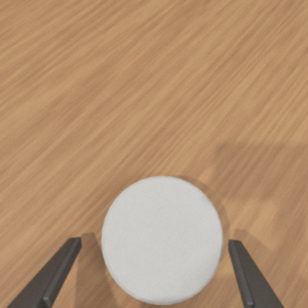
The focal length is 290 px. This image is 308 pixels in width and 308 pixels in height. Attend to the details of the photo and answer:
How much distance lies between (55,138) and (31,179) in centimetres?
2.7

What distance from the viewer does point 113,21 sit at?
0.653ft

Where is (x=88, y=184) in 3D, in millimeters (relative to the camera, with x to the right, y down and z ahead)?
(-37, 17, 163)

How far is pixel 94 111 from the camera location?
177mm

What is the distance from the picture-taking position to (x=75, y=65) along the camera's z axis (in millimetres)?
184

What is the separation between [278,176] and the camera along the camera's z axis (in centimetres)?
18.2

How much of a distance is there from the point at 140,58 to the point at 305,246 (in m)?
0.16

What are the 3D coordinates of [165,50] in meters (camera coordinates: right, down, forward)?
(0.008, -0.072, 0.198)

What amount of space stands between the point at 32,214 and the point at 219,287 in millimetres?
108

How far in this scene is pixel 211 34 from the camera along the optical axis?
20.9 cm

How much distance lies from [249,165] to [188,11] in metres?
0.12

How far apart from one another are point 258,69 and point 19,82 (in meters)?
0.16

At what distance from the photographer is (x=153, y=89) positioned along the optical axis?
0.19m

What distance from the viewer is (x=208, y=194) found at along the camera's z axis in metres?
0.17

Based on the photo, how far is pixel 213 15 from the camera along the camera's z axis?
0.21m

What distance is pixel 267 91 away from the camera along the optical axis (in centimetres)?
20.2

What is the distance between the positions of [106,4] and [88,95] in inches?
2.86

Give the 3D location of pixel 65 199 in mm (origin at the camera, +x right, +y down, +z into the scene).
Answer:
(-48, 25, 159)
